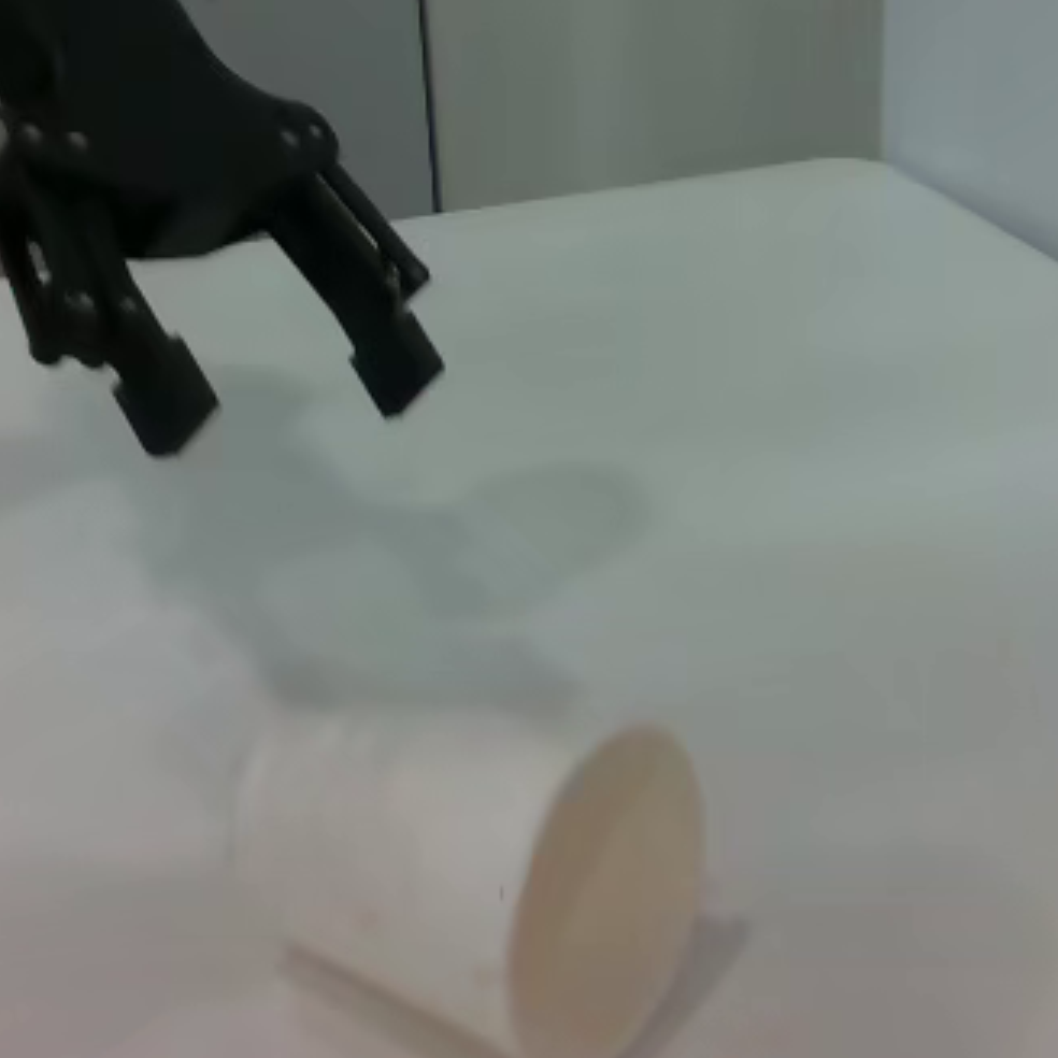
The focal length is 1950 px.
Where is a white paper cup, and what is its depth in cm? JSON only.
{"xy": [501, 872], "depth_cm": 41.8}
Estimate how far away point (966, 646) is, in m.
0.609
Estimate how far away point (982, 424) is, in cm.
75.5
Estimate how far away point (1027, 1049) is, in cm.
45.0
